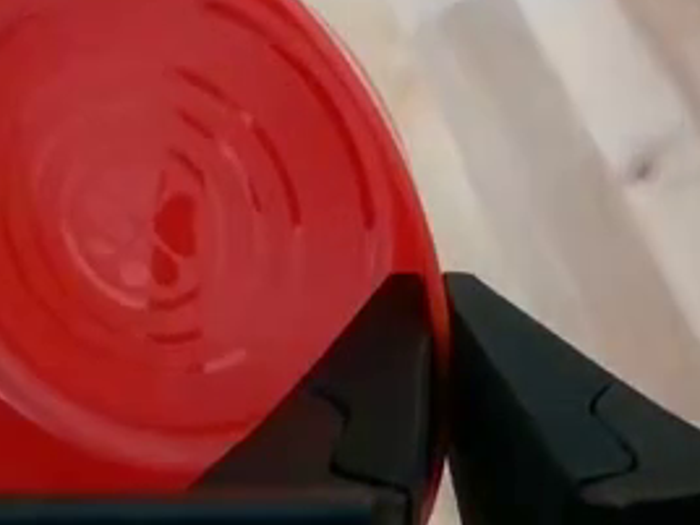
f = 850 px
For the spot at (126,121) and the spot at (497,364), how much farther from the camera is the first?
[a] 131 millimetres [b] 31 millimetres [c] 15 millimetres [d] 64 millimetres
d
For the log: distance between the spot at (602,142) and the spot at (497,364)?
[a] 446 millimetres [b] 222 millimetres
b
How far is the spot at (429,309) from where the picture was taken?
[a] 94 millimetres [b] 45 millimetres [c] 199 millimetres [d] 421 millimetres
a
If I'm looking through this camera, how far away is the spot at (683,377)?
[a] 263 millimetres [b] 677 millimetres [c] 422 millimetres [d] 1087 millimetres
a
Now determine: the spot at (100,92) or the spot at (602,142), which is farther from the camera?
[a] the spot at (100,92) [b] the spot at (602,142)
b
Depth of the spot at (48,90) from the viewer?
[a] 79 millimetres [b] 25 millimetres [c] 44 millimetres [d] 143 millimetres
d
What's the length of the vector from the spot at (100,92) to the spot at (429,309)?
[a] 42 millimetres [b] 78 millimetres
b
